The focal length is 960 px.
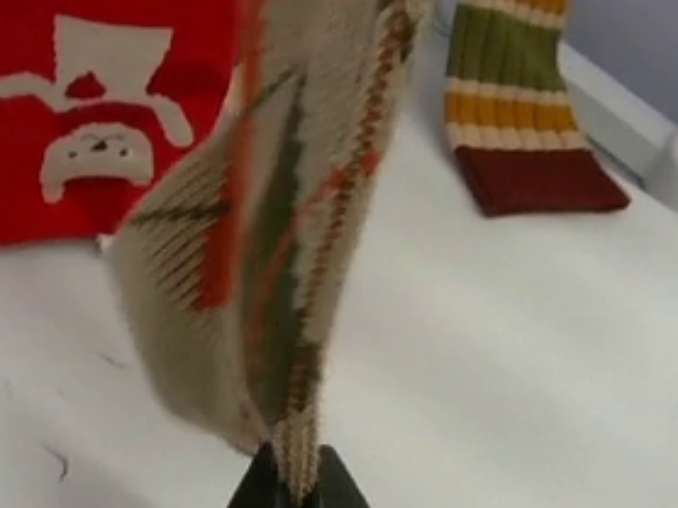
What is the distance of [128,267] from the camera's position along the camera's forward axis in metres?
0.14

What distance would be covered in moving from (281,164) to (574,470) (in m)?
0.25

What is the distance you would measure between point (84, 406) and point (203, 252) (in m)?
0.18

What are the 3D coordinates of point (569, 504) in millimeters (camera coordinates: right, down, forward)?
(76, 83, 312)

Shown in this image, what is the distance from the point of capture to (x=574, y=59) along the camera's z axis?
522 mm

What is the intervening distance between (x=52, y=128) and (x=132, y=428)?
0.10 m

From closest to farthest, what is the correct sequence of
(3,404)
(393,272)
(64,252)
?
(3,404)
(64,252)
(393,272)

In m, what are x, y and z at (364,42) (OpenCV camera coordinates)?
(0.002, -0.020, 0.097)

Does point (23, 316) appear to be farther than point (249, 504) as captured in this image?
Yes

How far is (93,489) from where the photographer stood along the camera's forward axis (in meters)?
0.27

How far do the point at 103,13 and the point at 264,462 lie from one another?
0.18 m

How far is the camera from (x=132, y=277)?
0.14m

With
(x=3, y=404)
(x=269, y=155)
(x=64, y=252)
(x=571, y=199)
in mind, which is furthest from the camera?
(x=571, y=199)

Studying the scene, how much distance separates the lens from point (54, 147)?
1.021ft

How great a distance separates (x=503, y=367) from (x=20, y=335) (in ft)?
0.56

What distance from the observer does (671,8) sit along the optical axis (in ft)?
1.67

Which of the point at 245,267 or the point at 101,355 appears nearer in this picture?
the point at 245,267

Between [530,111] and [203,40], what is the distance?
0.659 feet

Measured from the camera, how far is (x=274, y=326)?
0.11 meters

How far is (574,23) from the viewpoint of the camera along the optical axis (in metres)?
0.54

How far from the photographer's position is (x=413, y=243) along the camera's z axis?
1.273 feet

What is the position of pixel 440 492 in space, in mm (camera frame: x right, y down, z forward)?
(33, 77, 303)

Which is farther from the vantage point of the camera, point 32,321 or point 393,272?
point 393,272
